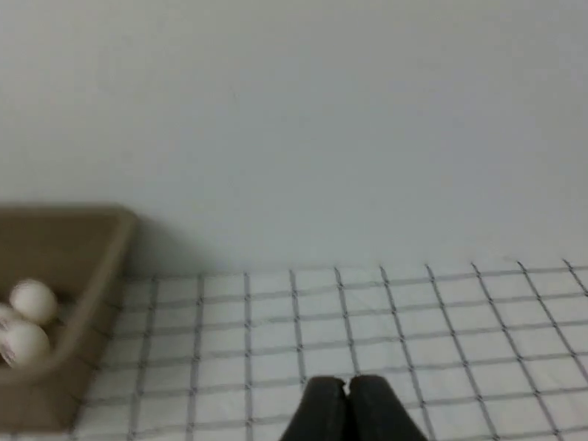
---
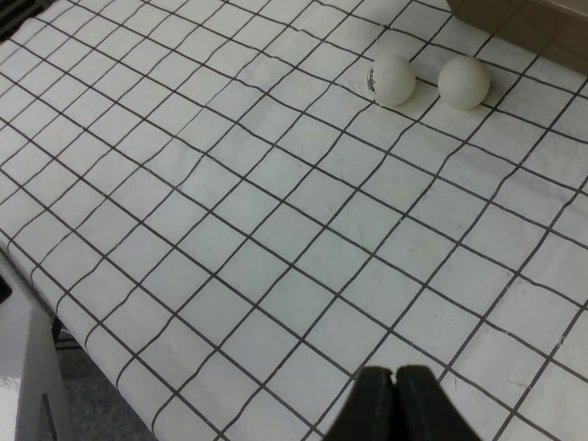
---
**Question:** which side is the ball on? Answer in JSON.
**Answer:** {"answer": "right"}

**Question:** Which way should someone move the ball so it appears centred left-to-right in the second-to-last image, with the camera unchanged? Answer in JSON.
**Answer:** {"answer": "right"}

